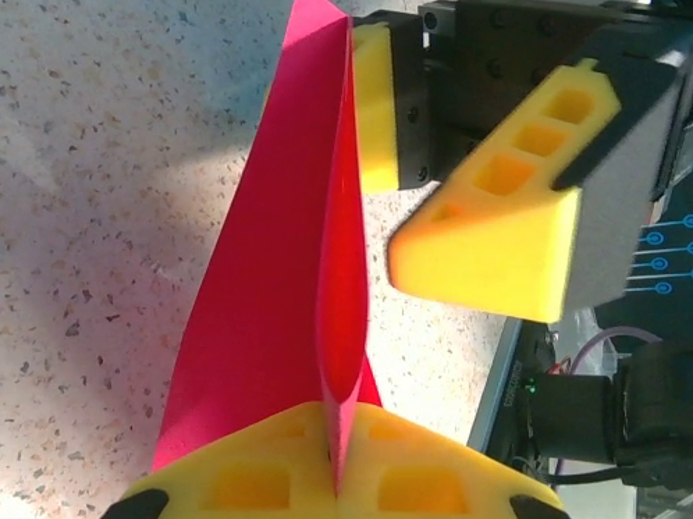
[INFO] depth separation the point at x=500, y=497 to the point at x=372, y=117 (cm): 10.7
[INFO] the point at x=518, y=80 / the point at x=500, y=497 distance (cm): 13.3
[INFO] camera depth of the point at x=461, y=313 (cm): 36.4
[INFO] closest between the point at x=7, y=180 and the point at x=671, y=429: point at x=7, y=180
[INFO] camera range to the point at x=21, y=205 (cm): 13.3
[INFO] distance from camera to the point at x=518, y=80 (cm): 16.3
